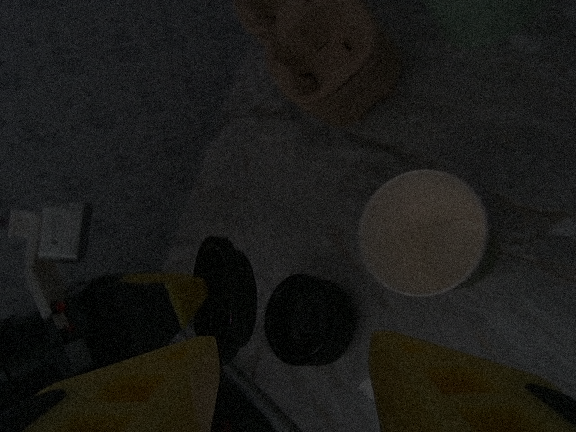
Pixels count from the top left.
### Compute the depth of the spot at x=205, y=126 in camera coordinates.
687 millimeters

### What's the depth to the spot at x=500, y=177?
313 millimeters

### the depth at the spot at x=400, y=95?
398 millimeters

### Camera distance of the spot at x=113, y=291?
236 millimeters

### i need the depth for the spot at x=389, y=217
283 millimeters

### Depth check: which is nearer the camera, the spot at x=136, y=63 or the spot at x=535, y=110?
the spot at x=535, y=110

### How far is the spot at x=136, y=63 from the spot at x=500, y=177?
550 millimeters

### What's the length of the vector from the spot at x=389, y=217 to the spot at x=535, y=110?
167 millimeters

